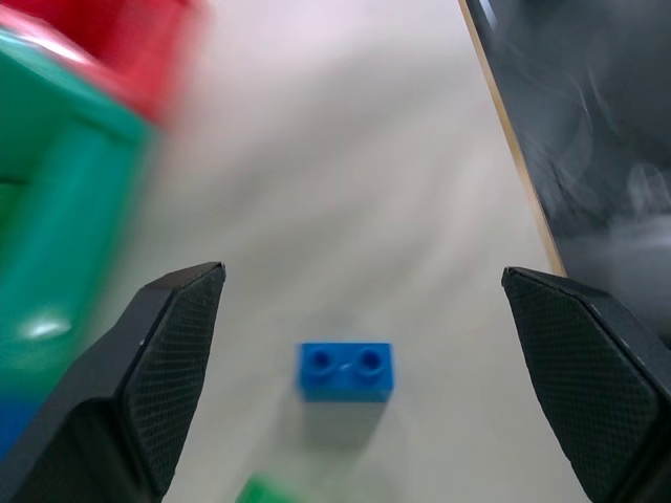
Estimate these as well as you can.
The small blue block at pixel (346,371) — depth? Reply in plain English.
The camera is 14.7 cm from the small blue block at pixel (346,371).
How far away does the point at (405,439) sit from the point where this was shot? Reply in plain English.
14.7 cm or so.
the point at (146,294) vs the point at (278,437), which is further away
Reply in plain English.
The farther one is the point at (278,437).
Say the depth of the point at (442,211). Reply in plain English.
It's about 20.8 cm away.
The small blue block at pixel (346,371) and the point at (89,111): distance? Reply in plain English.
Somewhere around 15.8 cm.
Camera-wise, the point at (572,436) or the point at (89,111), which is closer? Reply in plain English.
Looks like the point at (572,436).
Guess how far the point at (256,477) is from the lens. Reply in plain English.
The depth is 14.2 cm.
